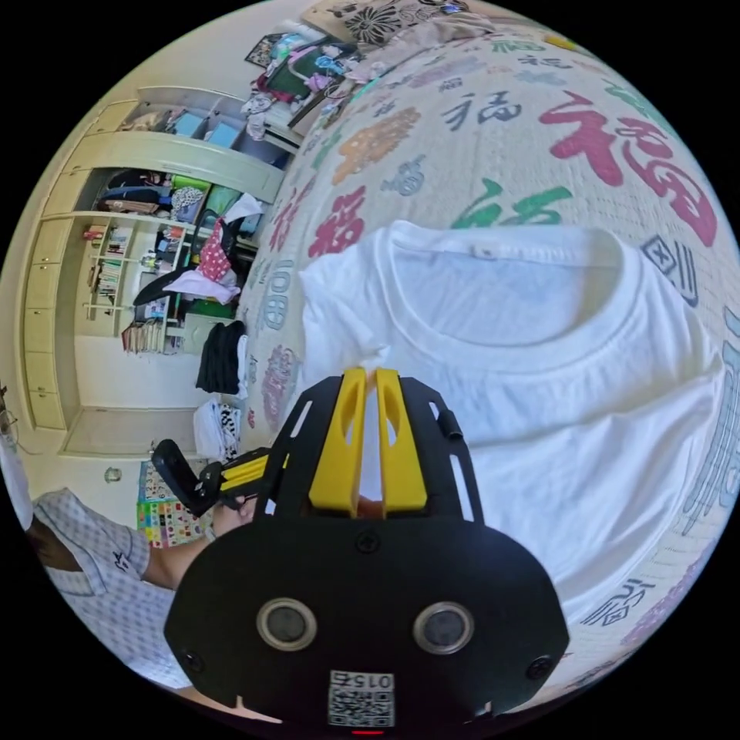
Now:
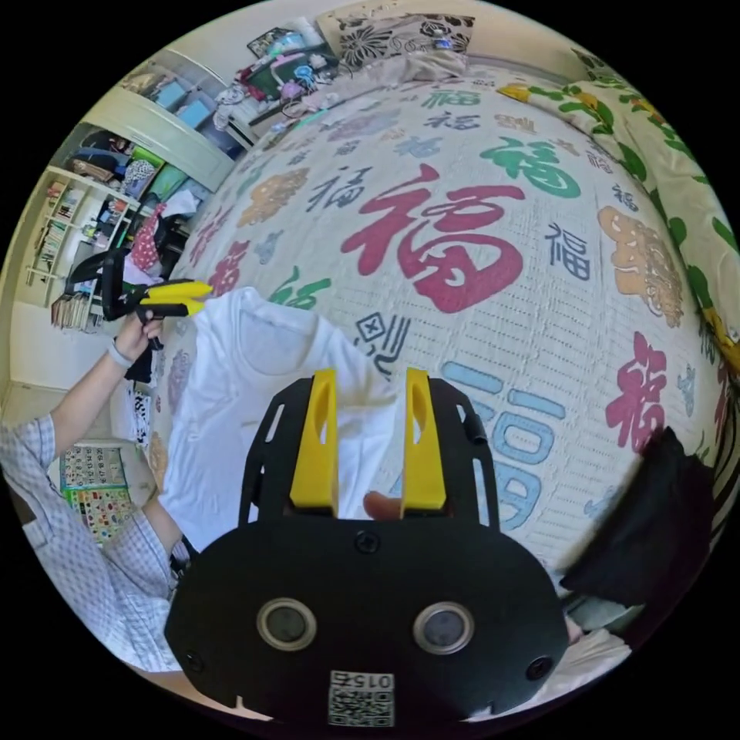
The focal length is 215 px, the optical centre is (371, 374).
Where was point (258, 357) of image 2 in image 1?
[463, 320]
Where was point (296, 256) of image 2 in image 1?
[476, 170]
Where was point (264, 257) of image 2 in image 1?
[408, 186]
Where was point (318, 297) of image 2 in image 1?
[561, 210]
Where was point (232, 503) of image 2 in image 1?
hidden
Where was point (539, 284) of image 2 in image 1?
out of view
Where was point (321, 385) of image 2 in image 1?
moved
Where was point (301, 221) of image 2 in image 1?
[453, 139]
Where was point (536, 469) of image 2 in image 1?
out of view
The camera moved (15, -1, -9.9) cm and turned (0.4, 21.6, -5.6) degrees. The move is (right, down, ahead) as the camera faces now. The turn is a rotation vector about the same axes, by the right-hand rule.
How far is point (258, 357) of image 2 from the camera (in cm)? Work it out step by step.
Same point in image 1: (463, 320)
Lens distortion: too large to triangulate
Depth by eye: about 24.5 cm
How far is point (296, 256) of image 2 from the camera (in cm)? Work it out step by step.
Same point in image 1: (476, 170)
Lens distortion: too large to triangulate
Depth by eye: about 24.4 cm
